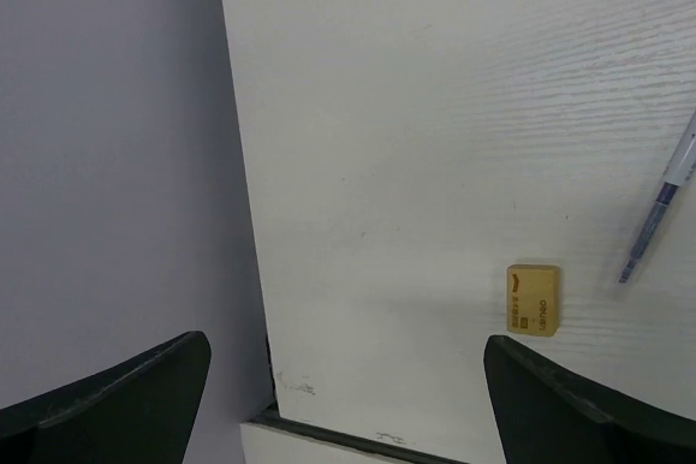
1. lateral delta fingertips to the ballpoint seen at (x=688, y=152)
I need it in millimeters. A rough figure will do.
131 mm right
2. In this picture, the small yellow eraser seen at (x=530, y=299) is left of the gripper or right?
right
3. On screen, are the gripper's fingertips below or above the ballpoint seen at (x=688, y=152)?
below
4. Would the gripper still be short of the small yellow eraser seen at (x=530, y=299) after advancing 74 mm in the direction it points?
nope
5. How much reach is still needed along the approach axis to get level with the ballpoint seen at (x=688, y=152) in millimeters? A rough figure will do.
approx. 75 mm
